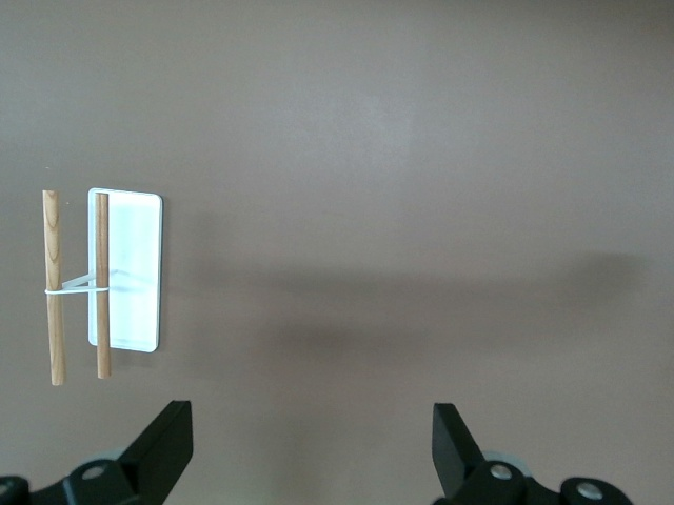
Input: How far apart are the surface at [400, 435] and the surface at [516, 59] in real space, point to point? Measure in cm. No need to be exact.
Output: Around 56 centimeters.
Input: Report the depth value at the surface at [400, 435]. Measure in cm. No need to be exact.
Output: 63 centimeters.
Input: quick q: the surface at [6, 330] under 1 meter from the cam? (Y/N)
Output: Y
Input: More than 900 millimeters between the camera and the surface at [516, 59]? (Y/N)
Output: N
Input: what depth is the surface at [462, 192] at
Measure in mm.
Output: 564 millimeters, roughly.
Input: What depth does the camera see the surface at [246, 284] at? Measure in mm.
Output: 600 millimeters, roughly.
